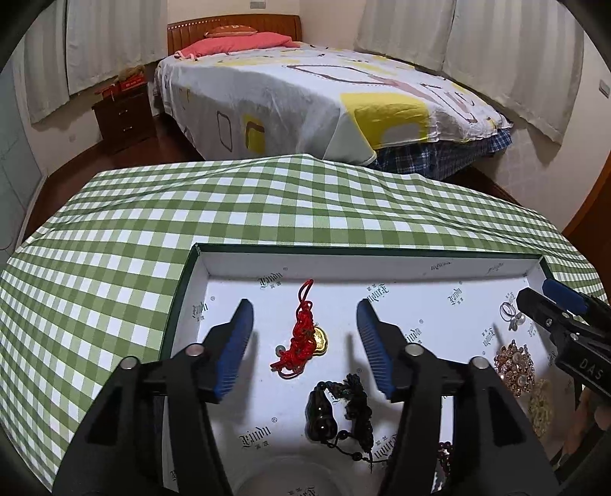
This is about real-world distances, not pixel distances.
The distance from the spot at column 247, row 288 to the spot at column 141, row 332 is 3.4 inches.
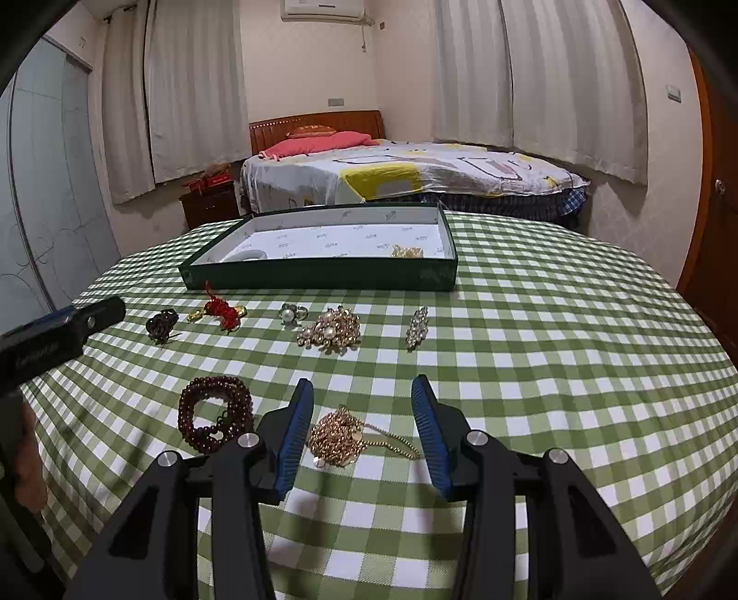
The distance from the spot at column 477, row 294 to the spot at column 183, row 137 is 100.4 inches.
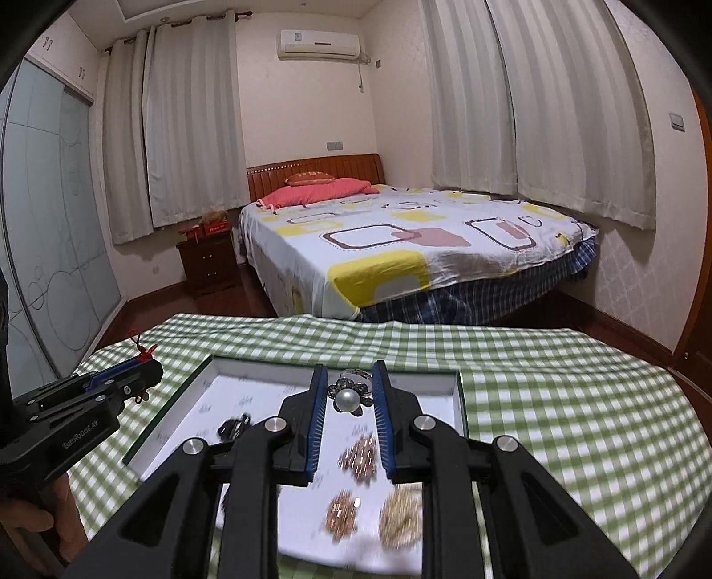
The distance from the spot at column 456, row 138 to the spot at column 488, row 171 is 16.0 inches.
